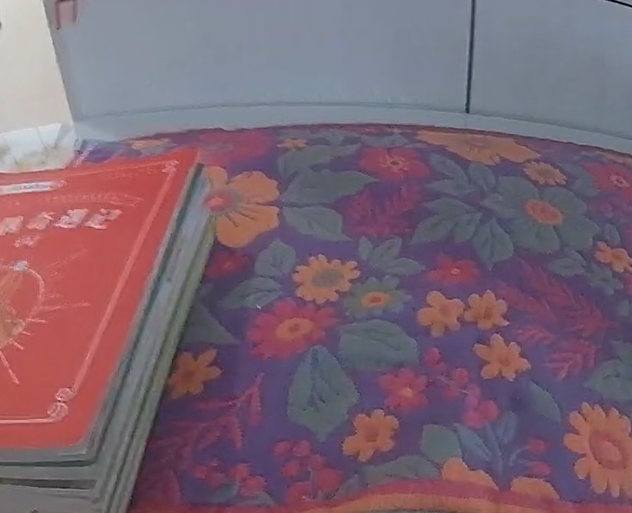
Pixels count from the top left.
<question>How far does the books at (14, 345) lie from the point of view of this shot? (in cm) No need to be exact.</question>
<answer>19 centimeters</answer>
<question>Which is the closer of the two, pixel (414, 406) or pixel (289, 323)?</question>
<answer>pixel (414, 406)</answer>
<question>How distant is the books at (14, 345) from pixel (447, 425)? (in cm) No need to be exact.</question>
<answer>19 centimeters</answer>
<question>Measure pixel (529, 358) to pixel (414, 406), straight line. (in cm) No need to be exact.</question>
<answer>8 centimeters</answer>
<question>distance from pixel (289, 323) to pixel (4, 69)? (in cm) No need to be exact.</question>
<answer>229 centimeters</answer>
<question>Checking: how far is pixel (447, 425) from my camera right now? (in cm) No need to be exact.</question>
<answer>23 centimeters</answer>
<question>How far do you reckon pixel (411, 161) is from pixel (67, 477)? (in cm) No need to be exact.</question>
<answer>38 centimeters</answer>
